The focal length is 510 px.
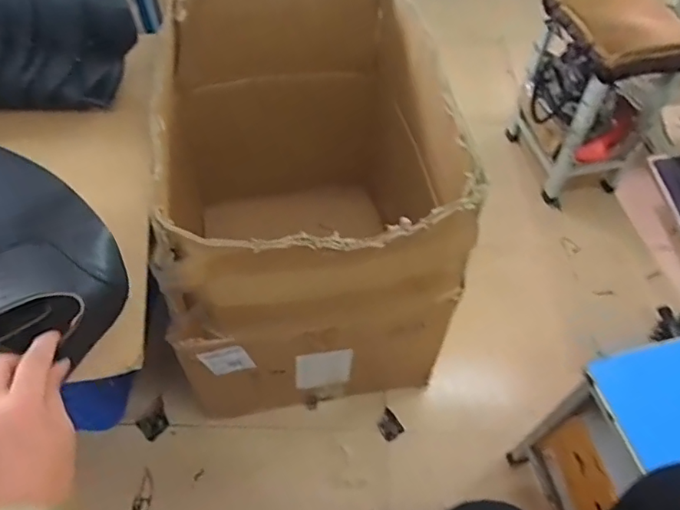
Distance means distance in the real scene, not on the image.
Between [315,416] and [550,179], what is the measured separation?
0.893 m

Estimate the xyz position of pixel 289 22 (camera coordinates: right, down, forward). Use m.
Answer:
(-0.113, -0.519, 1.137)

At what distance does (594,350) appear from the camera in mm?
1237

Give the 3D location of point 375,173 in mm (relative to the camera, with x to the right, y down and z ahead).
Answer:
(92, -210, 1324)

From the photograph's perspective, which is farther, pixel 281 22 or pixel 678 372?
pixel 281 22

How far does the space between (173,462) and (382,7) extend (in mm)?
1033

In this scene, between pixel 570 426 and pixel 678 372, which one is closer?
pixel 678 372

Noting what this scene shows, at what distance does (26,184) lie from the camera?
456 mm

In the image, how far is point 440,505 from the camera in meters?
1.009

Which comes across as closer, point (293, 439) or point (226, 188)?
point (293, 439)

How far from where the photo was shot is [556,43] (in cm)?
130.3

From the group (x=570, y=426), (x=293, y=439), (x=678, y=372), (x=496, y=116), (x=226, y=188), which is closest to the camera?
(x=678, y=372)

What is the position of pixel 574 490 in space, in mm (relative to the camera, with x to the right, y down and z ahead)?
(379, 381, 840)

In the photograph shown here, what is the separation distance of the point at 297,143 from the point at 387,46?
1.162ft

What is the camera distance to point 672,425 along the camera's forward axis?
0.641m

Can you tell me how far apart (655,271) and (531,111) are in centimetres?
52.9

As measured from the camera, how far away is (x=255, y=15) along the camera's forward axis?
112.7 centimetres

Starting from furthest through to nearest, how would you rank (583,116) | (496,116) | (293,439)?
(496,116) → (583,116) → (293,439)

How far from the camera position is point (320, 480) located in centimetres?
103.8

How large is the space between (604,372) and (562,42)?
0.922 meters

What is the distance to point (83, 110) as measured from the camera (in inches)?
30.69

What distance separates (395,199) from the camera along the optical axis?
131.6cm

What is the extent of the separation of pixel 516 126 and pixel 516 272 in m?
0.462
